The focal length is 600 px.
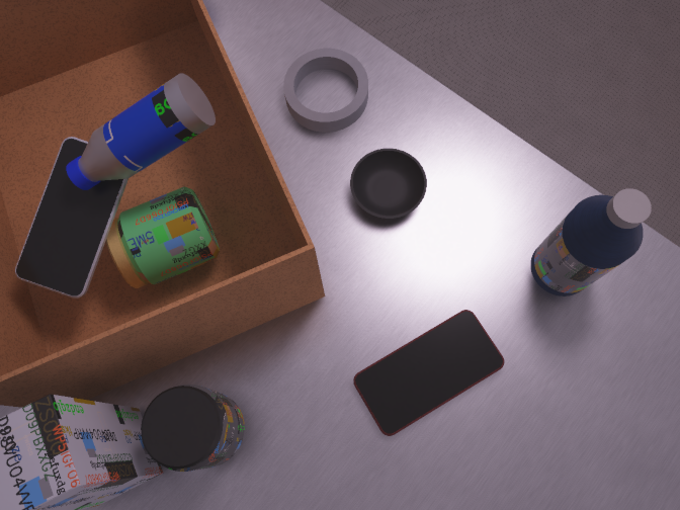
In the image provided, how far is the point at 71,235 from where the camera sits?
0.58 metres

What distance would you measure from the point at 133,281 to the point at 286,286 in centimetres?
16.7

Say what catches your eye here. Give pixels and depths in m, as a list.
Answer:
- bowl (389, 183): 0.680 m
- box (59, 455): 0.422 m
- jar (191, 428): 0.504 m
- phone (69, 228): 0.579 m

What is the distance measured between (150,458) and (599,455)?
44.0 cm

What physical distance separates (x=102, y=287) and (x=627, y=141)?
1.43 m

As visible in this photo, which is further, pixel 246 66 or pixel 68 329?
pixel 246 66

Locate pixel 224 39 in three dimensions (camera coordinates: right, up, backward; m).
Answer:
(-0.146, 0.271, -0.750)

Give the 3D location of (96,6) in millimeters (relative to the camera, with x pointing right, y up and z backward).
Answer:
(-276, 281, -672)

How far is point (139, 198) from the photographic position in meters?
0.68

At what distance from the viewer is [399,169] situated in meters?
0.68

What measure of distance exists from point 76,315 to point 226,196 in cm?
20.8

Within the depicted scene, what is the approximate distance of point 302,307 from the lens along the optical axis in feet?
2.11

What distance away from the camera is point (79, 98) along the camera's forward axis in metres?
0.73

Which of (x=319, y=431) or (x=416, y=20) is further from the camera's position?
(x=416, y=20)

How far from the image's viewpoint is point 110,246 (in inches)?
22.96

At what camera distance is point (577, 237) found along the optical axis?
52.6 centimetres

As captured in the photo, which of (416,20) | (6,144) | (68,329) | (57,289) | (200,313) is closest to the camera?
(200,313)

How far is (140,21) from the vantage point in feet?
2.35
